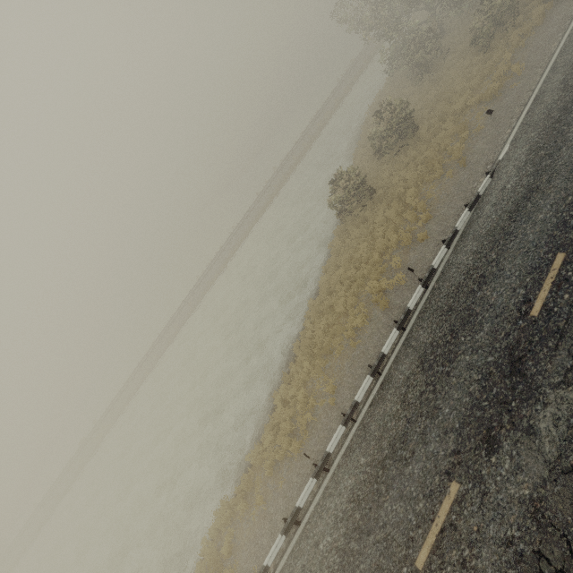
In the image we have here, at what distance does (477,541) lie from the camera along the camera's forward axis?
6652 mm

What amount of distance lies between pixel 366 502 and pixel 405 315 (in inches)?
248

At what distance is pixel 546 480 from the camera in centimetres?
641

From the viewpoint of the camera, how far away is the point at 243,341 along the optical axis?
22.3 m

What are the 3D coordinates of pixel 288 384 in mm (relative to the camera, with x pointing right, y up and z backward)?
(119, -5216, -15242)

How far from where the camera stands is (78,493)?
31.4 meters

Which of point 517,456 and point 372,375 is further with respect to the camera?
point 372,375

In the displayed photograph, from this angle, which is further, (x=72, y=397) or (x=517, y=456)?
(x=72, y=397)

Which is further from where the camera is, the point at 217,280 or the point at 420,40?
the point at 217,280

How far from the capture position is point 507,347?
8.38m

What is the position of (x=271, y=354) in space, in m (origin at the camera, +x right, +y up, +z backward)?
(-0.95, -4.34, -18.41)

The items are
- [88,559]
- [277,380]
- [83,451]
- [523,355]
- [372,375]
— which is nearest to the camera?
[523,355]

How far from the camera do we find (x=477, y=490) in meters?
7.14

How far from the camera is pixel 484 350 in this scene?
878cm

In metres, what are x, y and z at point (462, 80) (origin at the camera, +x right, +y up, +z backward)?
(11.64, 13.65, -18.95)

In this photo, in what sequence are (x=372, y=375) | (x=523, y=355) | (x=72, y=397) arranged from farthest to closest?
(x=72, y=397) > (x=372, y=375) > (x=523, y=355)

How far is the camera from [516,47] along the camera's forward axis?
650 inches

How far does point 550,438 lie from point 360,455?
5312mm

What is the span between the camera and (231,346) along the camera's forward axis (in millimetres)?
23453
